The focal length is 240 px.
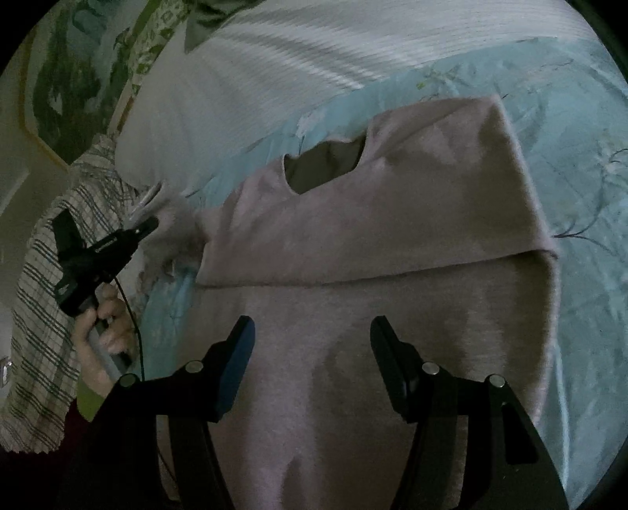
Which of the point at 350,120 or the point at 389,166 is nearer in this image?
the point at 389,166

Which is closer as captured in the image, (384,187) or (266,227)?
(384,187)

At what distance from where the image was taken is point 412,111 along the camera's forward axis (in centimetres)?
24.2

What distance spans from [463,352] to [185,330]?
0.384 meters

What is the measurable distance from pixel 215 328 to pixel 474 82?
49.5 centimetres

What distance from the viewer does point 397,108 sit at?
25.8cm

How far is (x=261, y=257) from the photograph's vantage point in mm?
300

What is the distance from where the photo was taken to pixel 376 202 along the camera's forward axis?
0.758ft

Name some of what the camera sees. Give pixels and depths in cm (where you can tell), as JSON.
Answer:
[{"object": "light blue floral bedsheet", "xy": [580, 165]}, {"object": "pale pink sweater", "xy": [364, 243], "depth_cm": 21.4}, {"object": "plaid cloth", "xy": [42, 314]}, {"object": "white ribbed pillow", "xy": [274, 51], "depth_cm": 32.1}]

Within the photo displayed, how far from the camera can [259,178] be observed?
0.403m

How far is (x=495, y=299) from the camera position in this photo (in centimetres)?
11.6

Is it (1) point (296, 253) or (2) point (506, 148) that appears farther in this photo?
(1) point (296, 253)

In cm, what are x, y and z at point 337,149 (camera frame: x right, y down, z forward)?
(3.5, -14.8, 30.9)

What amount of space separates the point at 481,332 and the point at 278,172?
1.163ft

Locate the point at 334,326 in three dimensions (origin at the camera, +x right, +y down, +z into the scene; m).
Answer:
(0.019, 0.060, 0.202)

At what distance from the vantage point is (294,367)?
0.650ft

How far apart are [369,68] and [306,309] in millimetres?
418

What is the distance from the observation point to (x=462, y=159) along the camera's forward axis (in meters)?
0.176
